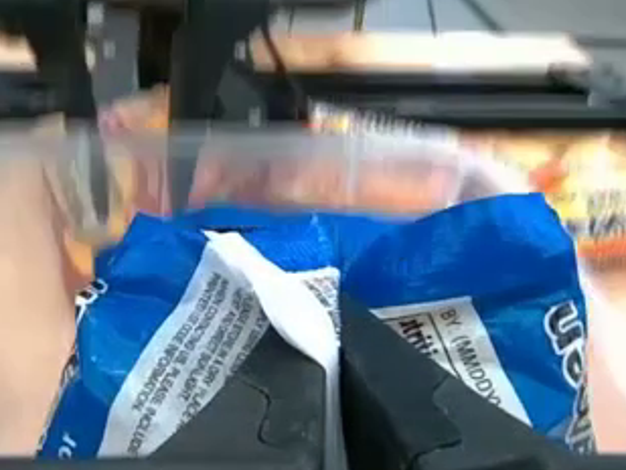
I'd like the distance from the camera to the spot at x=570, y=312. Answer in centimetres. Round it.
13

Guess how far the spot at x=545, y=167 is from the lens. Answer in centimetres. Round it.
44

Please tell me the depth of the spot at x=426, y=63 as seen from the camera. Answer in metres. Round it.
0.60

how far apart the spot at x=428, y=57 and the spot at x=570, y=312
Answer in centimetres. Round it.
52

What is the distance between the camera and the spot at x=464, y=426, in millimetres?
66

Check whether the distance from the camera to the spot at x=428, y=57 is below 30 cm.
No.

